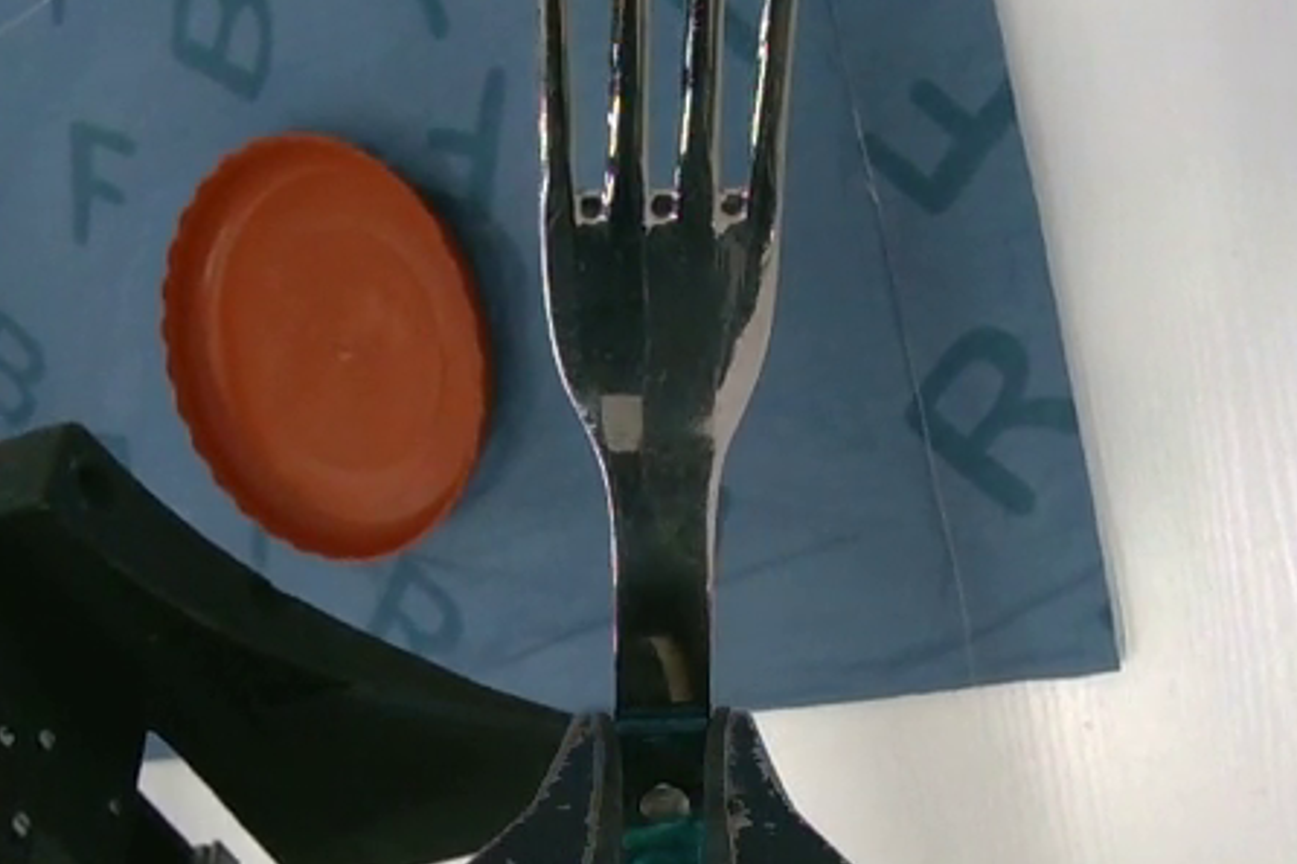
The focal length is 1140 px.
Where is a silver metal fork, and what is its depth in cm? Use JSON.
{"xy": [658, 272], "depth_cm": 13.3}
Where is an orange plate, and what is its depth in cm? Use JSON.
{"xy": [324, 315], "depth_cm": 48.3}
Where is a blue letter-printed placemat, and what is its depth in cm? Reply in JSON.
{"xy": [45, 82], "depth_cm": 52.6}
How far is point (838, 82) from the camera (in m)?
0.372
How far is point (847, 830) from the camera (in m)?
0.439
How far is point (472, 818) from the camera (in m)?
0.203
